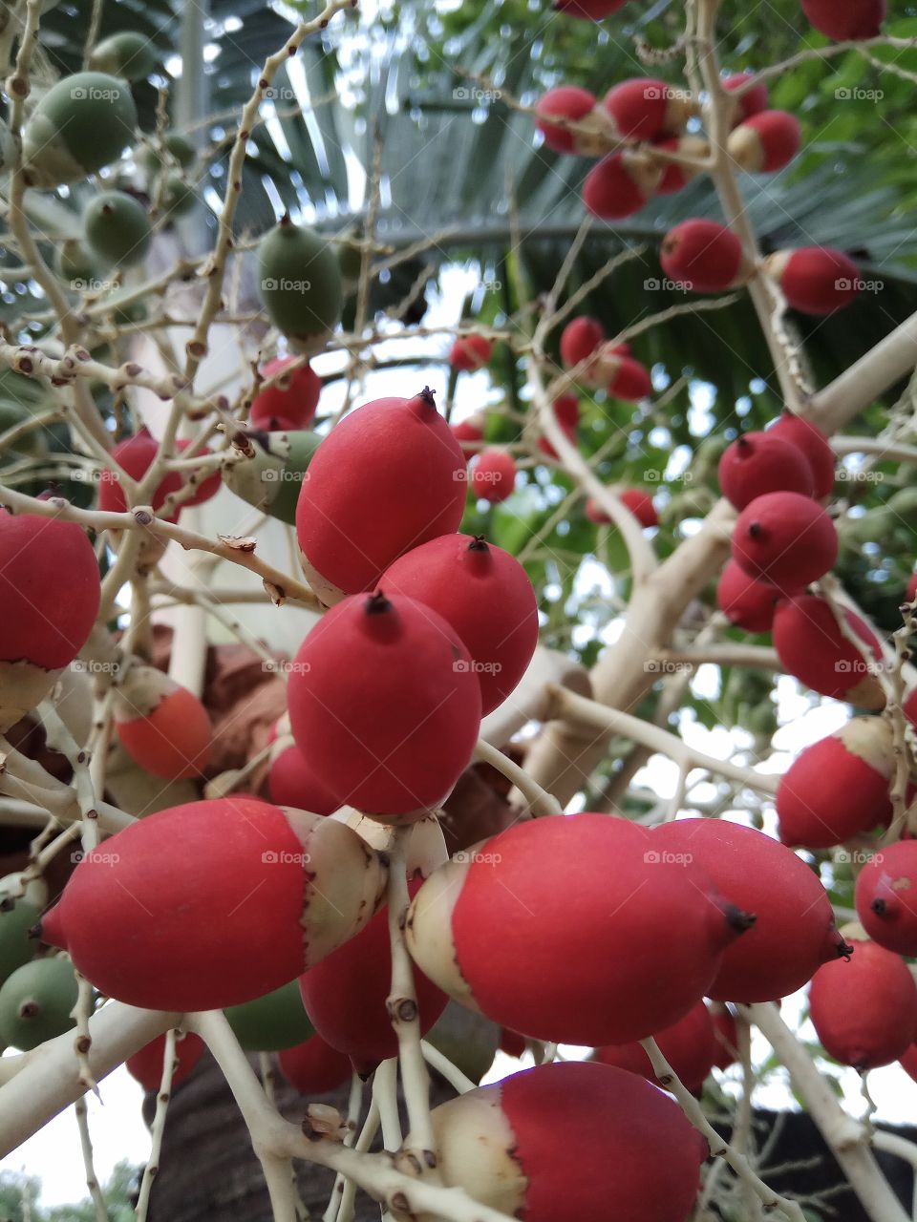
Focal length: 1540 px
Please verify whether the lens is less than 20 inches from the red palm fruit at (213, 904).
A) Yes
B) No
A) Yes
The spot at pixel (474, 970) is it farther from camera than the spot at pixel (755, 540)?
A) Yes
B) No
B) No
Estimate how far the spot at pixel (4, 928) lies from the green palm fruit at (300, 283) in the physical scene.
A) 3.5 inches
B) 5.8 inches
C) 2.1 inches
B) 5.8 inches
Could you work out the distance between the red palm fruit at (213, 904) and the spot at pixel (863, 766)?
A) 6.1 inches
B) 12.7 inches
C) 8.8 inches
A) 6.1 inches
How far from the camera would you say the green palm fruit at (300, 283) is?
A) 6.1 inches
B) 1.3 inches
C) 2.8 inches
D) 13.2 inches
D) 13.2 inches
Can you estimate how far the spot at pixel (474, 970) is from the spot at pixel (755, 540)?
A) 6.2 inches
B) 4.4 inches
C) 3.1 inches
A) 6.2 inches
